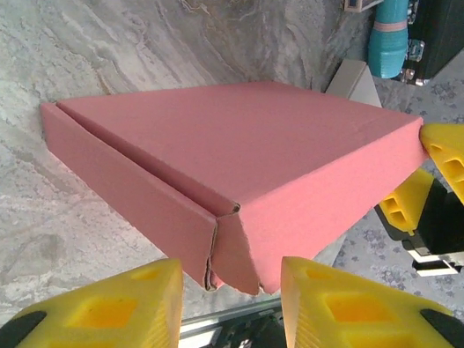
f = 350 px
How far are the gripper fingertips from the pink paper box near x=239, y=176? In cm, please. Return JSON. Answer: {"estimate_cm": 3.5}
